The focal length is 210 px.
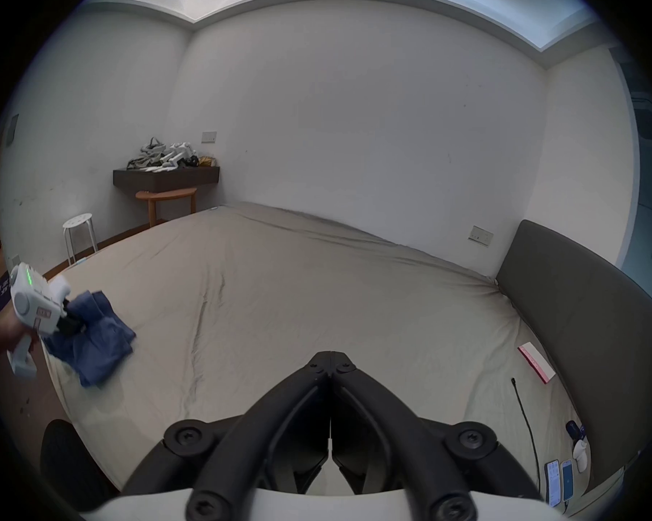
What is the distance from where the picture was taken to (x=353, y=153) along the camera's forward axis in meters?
1.161

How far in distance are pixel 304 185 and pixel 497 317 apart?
4.482ft

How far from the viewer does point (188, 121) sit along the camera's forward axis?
131.2 centimetres

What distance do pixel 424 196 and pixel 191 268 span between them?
49.97 inches

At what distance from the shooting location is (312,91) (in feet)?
3.450

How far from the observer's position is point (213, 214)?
1092 millimetres

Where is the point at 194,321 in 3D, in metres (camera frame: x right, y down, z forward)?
(-0.322, 0.145, 0.417)

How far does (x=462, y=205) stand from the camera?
3.564 ft

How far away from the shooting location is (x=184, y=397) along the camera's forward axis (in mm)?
255

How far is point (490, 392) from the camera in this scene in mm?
356

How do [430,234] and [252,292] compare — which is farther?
[430,234]

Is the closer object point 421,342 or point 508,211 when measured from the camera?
point 421,342

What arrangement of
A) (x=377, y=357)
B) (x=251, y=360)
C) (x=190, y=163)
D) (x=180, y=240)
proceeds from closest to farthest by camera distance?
(x=251, y=360), (x=377, y=357), (x=180, y=240), (x=190, y=163)

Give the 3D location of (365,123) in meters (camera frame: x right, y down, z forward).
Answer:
(0.236, -0.845, 1.068)

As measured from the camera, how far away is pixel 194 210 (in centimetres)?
126.1

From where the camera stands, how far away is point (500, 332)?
1.996ft

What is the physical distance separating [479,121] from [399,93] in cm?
54.1

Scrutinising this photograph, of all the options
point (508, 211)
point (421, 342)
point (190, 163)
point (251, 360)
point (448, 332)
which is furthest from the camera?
point (190, 163)

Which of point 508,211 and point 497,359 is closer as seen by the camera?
point 497,359

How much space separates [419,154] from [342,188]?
53.0 centimetres

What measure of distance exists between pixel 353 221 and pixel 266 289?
0.881m

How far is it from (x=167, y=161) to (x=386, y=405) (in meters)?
1.840

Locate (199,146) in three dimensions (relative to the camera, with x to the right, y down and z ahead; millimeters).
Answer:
(-1102, -997, 1385)
